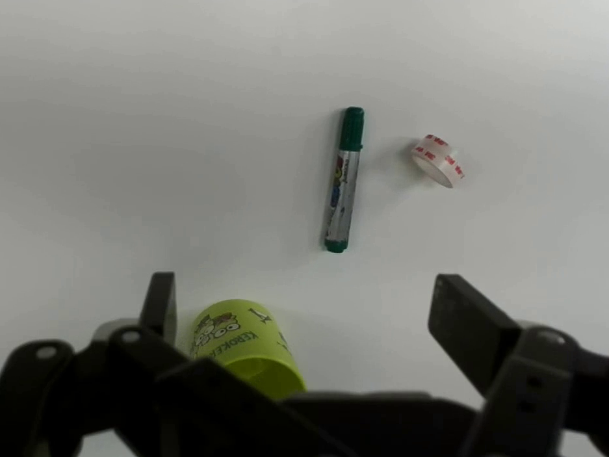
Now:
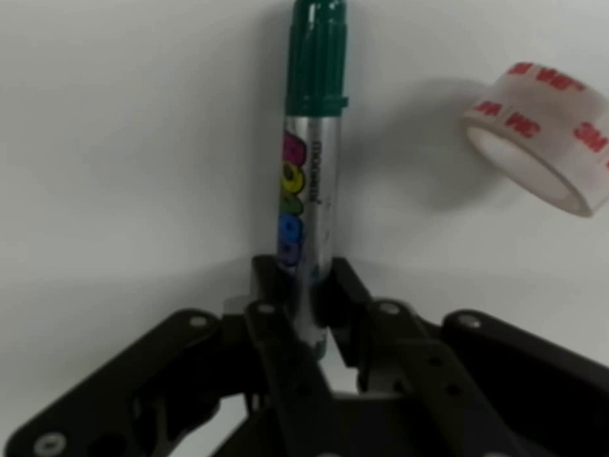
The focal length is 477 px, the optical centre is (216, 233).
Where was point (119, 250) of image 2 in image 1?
[272, 202]
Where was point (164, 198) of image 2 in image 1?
[293, 180]
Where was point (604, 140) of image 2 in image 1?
[453, 161]
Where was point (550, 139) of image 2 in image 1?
[438, 160]
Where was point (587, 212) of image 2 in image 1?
[451, 186]
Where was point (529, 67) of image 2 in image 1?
[432, 136]
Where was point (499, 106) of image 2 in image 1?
[422, 149]
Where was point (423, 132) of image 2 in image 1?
[395, 157]
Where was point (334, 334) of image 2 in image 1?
moved
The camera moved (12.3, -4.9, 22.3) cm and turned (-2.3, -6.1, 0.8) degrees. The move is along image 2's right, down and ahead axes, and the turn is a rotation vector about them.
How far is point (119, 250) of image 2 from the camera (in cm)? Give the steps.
In image 1: (272, 202)
Lens distortion: small
Without the rotation = (272, 202) rotated by (2.3, 6.1, -0.8) degrees = (324, 181)
Disparity in x = 324 - 119 = 205 px
Pixels from centre = 324 - 216 = 108 px
Depth = (focal length * move right - pixels from centre * move ahead) / disparity = (477 * 12.3 - 108 * 22.3) / 205 = (5867.1 - 2408.4) / 205 = 3458.7 / 205 = 16.9 cm
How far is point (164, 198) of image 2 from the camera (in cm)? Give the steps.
In image 1: (293, 180)
Lens distortion: small
Without the rotation = (293, 180) rotated by (2.3, 6.1, -0.8) degrees = (346, 158)
Disparity in x = 346 - 164 = 182 px
Pixels from centre = 346 - 216 = 130 px
Depth = (focal length * move right - pixels from centre * move ahead) / disparity = (477 * 12.3 - 130 * 22.3) / 182 = (5867.1 - 2899) / 182 = 2968.1 / 182 = 16.3 cm
